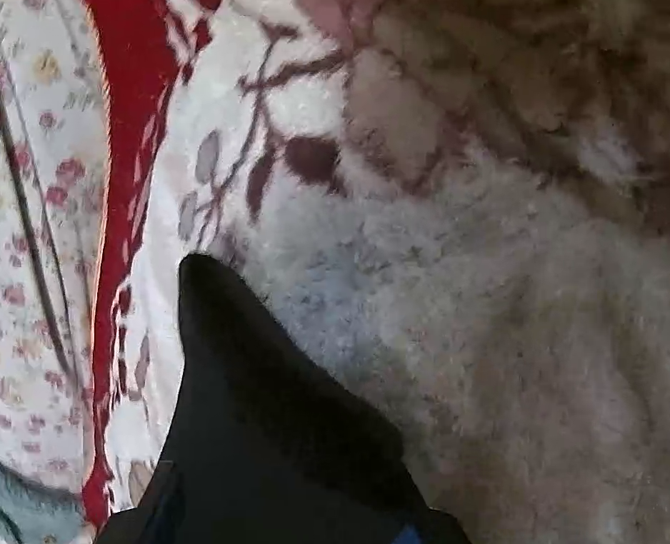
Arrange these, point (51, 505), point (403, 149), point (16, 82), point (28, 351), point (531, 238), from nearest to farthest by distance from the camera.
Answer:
point (531, 238) < point (403, 149) < point (16, 82) < point (28, 351) < point (51, 505)

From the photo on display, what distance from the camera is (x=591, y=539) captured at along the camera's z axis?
0.07m

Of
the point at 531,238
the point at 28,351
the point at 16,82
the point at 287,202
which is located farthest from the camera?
the point at 28,351

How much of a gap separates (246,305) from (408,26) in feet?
0.34

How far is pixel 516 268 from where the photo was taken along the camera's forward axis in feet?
0.31

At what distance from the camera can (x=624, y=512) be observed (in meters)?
0.07

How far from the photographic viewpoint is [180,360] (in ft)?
0.67

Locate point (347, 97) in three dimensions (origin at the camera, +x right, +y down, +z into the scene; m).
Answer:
(0.005, -0.056, 0.134)

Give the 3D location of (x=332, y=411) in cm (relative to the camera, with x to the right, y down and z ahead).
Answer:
(0.0, 4.0, 12.3)

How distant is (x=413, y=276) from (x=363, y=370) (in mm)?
30

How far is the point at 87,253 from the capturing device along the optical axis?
37.4 cm

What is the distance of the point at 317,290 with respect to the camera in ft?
0.45

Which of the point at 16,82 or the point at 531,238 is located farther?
the point at 16,82

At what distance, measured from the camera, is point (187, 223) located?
204mm

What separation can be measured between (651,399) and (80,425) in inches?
22.76

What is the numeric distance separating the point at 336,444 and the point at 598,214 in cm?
9.2

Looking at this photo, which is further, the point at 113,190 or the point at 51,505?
the point at 51,505

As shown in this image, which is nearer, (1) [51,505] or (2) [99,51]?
(2) [99,51]

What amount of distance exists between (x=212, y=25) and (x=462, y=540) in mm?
234

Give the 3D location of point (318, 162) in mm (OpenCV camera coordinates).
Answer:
(-4, -36, 141)

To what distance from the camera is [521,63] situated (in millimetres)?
86

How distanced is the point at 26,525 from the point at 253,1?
0.82 meters

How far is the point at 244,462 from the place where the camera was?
0.476ft
